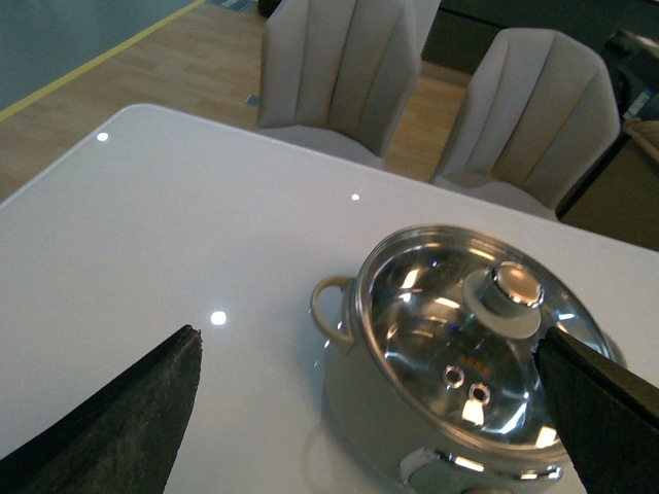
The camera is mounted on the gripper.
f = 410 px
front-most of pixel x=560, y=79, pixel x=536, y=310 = pixel x=536, y=310
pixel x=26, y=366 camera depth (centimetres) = 39.6
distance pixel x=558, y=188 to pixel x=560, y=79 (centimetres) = 35.3
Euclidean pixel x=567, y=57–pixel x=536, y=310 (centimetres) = 123.6
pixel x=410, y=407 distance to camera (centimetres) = 29.8
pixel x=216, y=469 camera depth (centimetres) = 37.2
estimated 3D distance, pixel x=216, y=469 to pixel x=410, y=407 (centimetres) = 19.7
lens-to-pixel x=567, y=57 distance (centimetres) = 123.8
